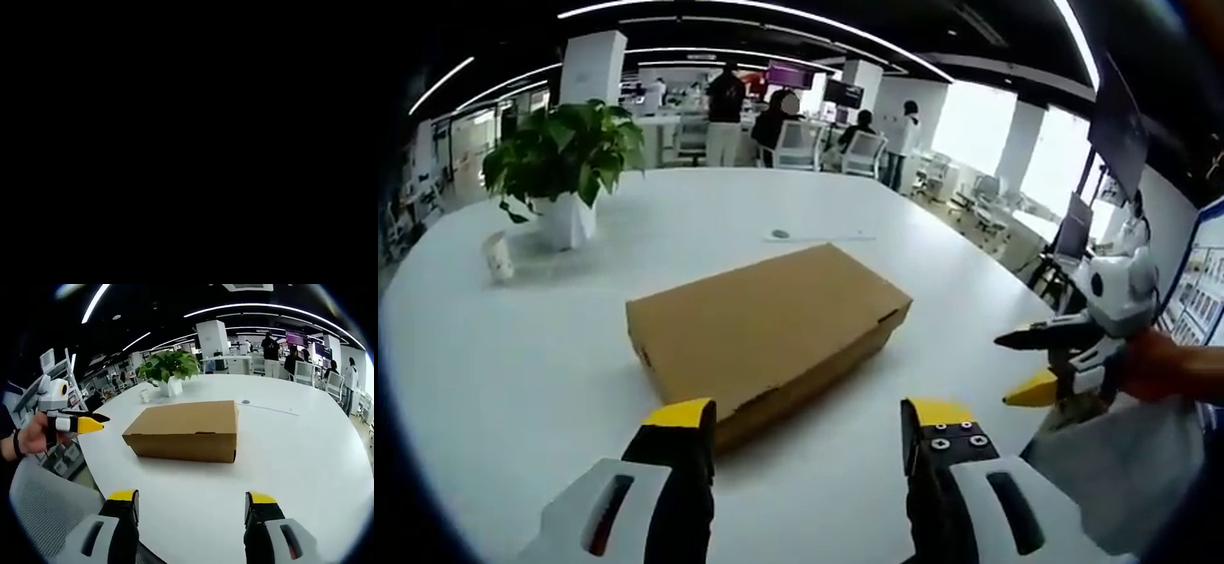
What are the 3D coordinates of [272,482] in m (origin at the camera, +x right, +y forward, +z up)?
(0.172, 0.207, -0.101)

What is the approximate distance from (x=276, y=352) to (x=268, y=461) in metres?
2.799

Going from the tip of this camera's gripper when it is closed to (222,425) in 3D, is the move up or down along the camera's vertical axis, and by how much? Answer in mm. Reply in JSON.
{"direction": "up", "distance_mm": 75}

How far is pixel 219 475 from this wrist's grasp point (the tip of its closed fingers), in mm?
143

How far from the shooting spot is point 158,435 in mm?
274

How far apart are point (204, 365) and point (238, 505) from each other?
429.7 cm

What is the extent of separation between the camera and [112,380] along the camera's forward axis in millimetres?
4637

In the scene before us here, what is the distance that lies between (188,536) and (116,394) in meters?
5.569

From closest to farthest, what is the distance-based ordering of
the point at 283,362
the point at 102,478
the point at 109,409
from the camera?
the point at 102,478
the point at 109,409
the point at 283,362

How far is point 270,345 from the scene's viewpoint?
1.635 m

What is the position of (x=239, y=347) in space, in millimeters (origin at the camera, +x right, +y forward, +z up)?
(2083, 4094, 3794)

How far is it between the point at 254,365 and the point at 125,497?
3.301 meters

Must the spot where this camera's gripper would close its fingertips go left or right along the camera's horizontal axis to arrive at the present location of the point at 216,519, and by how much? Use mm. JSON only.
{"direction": "right", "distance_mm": 33}

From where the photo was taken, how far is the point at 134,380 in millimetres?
4577

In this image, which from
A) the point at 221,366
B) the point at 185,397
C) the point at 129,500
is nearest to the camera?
the point at 129,500

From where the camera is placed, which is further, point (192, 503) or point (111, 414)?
point (111, 414)

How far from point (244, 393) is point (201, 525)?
2.015ft

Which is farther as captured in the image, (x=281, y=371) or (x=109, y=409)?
(x=281, y=371)

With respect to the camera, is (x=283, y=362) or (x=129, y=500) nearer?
(x=129, y=500)

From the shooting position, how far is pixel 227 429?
0.237m

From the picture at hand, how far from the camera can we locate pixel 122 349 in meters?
4.273

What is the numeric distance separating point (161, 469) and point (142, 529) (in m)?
0.163

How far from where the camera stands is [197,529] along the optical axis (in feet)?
0.561

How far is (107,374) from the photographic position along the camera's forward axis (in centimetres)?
441.2

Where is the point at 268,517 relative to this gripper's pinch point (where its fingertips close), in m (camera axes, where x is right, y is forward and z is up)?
(0.037, -0.074, 0.003)

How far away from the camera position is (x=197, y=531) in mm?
167

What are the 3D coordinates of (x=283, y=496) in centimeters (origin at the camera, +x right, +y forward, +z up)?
(18.2, 17.3, -12.4)
